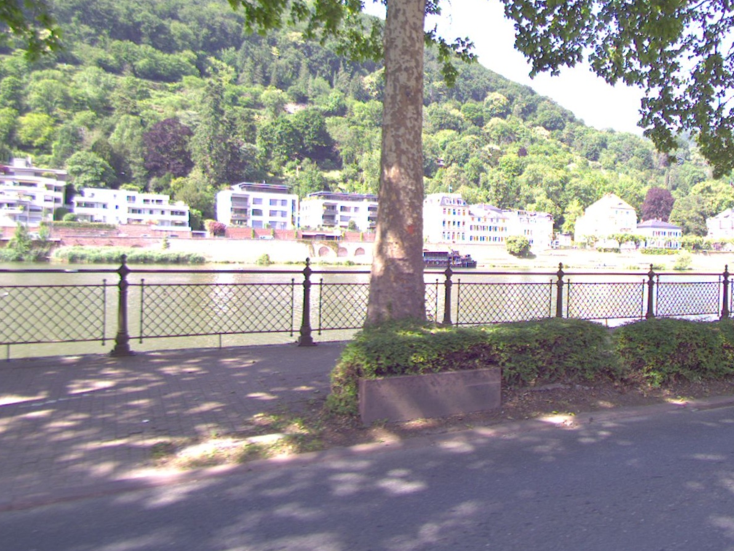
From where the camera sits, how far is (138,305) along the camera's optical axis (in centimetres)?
887

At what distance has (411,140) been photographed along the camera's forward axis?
21.5 feet

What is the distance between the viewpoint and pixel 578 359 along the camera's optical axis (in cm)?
671

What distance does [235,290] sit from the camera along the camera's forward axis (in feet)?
30.3

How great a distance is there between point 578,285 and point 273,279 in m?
6.04

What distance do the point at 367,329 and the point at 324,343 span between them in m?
3.40

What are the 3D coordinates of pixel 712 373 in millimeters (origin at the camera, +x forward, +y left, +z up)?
(7505, -4552, -1252)

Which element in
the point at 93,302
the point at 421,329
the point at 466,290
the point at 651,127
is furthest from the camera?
the point at 651,127

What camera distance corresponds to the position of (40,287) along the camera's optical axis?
27.3 feet

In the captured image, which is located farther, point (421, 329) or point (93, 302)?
point (93, 302)

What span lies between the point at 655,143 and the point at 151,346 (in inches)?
523

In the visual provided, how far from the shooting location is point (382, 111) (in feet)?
21.2

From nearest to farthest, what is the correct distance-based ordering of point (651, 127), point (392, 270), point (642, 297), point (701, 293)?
point (392, 270) < point (642, 297) < point (701, 293) < point (651, 127)

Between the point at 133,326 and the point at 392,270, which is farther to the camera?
the point at 133,326

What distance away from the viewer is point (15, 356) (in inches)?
320

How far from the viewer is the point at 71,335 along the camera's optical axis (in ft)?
27.9

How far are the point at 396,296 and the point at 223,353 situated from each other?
311 centimetres

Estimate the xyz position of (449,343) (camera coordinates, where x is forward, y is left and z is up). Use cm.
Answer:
(600, -83, -65)

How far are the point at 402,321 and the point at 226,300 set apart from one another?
382 cm

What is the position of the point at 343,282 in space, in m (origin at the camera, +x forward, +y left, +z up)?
(9.80, 0.36, -0.11)

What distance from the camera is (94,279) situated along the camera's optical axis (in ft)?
28.0

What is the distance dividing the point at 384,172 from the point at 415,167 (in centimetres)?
39

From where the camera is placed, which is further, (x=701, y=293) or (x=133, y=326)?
(x=701, y=293)
